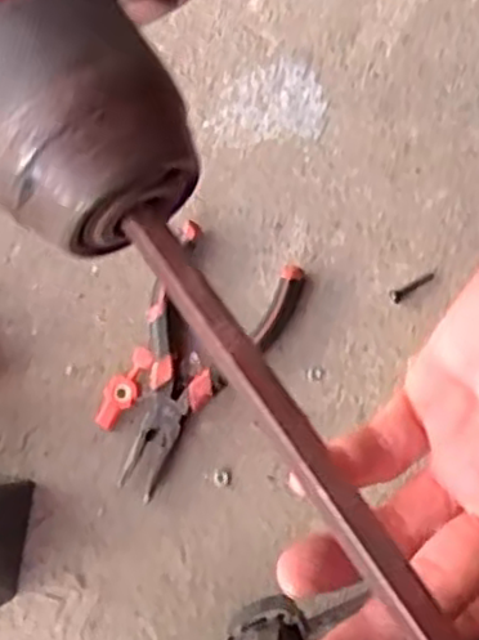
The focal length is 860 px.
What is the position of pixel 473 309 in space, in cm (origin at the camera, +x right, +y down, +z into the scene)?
(7.4, -0.3, 27.2)

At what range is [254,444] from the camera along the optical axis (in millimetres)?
476

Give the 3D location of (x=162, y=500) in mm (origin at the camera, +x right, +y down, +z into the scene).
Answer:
(-41, 97, 474)

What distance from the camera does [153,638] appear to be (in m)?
0.47

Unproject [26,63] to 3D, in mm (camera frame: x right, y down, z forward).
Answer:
(-34, -41, 134)

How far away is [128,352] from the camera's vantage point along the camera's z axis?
484 mm

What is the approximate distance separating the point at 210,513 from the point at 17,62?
36.7cm

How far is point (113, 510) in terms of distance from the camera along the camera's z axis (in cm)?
47.5

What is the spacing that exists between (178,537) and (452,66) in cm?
30.5

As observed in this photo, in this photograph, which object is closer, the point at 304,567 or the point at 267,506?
the point at 304,567

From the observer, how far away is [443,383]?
0.908ft

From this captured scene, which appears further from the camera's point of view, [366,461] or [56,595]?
[56,595]

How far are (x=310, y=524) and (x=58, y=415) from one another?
151 mm

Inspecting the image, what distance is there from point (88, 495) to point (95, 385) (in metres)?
0.06

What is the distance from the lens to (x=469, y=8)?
485 mm

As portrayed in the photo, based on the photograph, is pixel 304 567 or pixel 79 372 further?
pixel 79 372

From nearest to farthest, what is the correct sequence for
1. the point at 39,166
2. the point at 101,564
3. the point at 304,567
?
the point at 39,166, the point at 304,567, the point at 101,564

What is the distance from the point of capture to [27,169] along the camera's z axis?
0.449 ft

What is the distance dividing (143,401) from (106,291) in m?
0.07

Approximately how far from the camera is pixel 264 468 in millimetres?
476

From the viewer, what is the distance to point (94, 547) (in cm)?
47.2

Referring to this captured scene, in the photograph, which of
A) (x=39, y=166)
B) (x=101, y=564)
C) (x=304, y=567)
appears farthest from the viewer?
(x=101, y=564)
